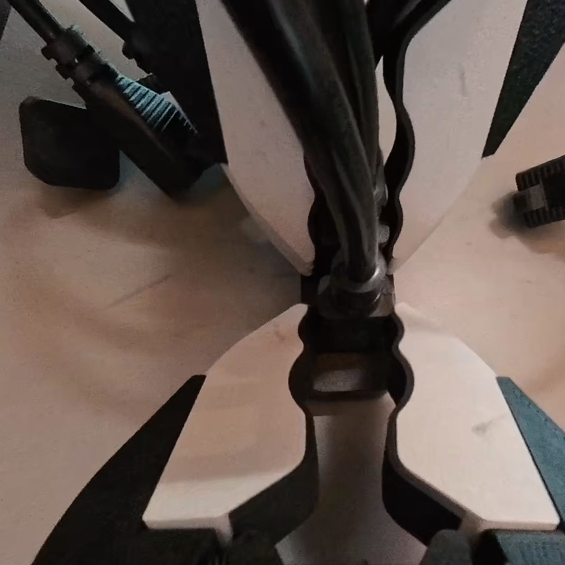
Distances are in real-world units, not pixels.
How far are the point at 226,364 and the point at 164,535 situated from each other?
44 mm

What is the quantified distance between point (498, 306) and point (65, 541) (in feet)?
0.572

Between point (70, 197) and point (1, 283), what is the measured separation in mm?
50

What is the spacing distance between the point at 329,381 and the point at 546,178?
0.450ft

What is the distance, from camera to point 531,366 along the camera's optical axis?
151mm

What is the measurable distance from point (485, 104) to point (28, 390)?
0.639 feet

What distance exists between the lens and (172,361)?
17.2 cm

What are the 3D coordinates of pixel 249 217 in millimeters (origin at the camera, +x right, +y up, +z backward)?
(-13, 30, -200)

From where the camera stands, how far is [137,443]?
79 millimetres

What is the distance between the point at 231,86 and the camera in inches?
3.91

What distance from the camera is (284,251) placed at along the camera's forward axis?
0.143m

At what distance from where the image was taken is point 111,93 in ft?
0.574

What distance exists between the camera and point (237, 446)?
2.93 inches

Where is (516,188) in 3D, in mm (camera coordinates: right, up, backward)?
(127, 49, -193)

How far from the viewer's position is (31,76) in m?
0.252

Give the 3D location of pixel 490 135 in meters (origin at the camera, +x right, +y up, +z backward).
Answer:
(0.058, 0.039, -0.101)

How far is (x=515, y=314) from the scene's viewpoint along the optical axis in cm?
16.3
